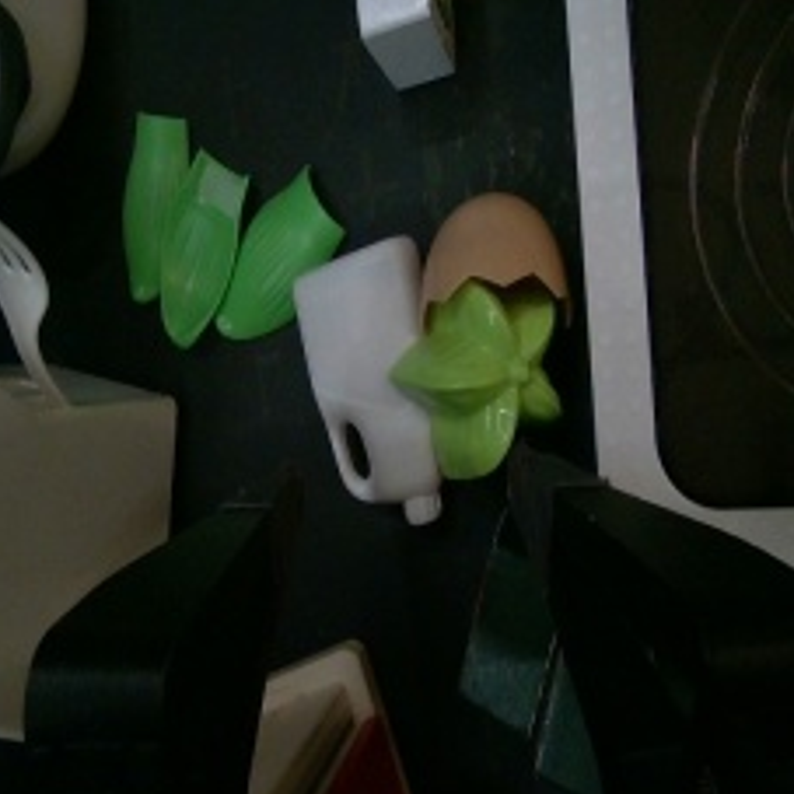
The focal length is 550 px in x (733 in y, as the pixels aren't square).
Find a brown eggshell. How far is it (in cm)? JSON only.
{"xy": [501, 239], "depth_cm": 14.8}
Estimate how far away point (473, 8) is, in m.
0.176
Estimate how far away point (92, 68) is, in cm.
22.4
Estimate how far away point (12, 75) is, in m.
0.184
